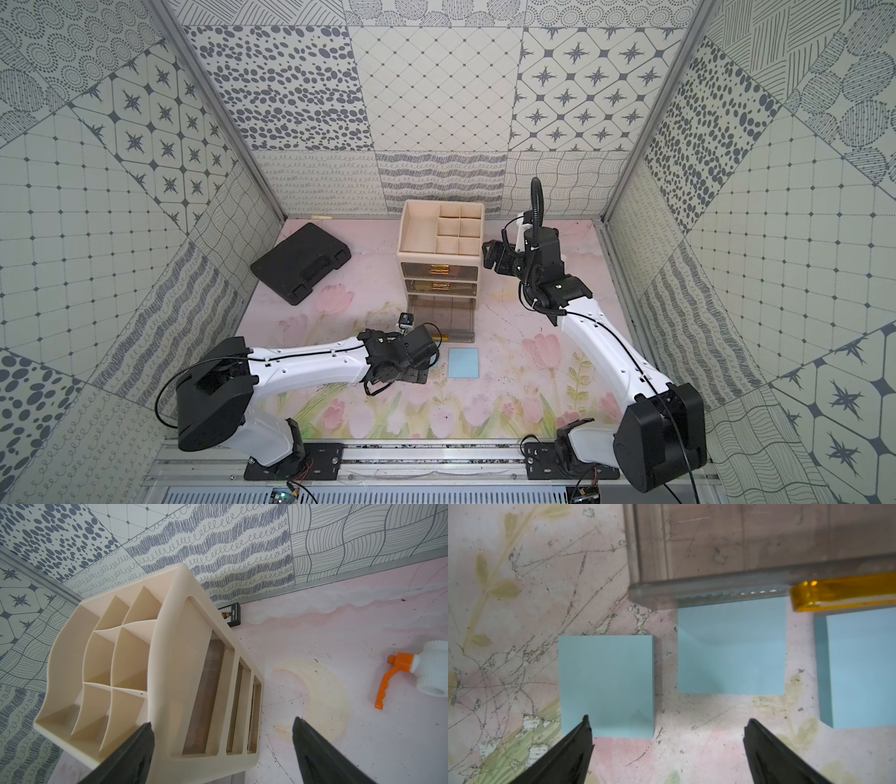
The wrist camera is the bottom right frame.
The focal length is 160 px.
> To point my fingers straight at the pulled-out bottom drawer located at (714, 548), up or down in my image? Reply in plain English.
Up from the camera's view.
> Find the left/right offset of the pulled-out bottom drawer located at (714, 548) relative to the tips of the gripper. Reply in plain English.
My estimate is 36mm right.
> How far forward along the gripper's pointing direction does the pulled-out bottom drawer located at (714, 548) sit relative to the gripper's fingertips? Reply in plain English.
About 77mm.
